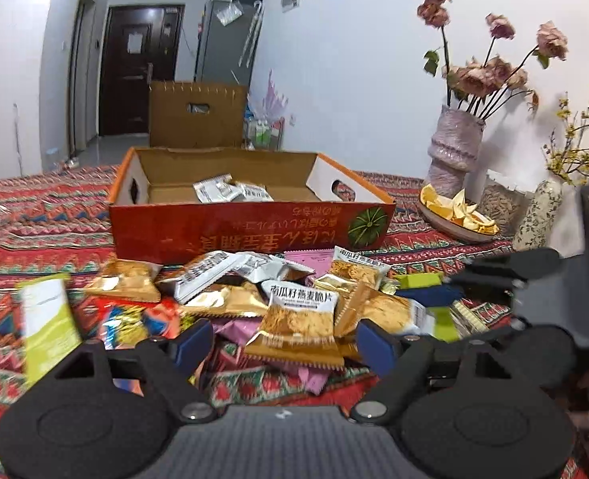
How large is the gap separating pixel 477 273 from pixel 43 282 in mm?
352

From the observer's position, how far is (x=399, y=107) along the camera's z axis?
38.77 inches

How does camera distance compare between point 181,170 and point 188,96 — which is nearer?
point 181,170

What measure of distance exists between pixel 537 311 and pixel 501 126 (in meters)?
0.718

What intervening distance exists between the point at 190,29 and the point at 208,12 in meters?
1.699

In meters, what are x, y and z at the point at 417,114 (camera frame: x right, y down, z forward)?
(0.430, -0.437, 0.909)

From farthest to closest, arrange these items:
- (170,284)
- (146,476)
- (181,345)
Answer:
1. (170,284)
2. (181,345)
3. (146,476)

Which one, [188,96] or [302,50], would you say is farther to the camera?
[302,50]

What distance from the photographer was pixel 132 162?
0.356m

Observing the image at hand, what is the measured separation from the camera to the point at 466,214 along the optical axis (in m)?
0.489

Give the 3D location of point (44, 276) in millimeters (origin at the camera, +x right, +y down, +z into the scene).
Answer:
(-232, 32, 202)

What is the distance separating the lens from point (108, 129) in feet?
11.817

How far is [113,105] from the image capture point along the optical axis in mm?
3463

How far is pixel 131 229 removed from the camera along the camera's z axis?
0.239 metres

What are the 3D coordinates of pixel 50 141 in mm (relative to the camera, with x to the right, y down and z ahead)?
(-2226, -935, 1942)

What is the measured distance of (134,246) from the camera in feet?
0.820

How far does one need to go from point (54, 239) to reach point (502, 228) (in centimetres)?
80.5

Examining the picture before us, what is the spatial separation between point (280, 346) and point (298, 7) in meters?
2.211

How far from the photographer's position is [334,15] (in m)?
1.263

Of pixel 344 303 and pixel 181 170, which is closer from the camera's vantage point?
pixel 344 303

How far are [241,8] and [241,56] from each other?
0.515 meters

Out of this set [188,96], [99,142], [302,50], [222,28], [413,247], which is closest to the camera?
[413,247]

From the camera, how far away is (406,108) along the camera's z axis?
95.4cm
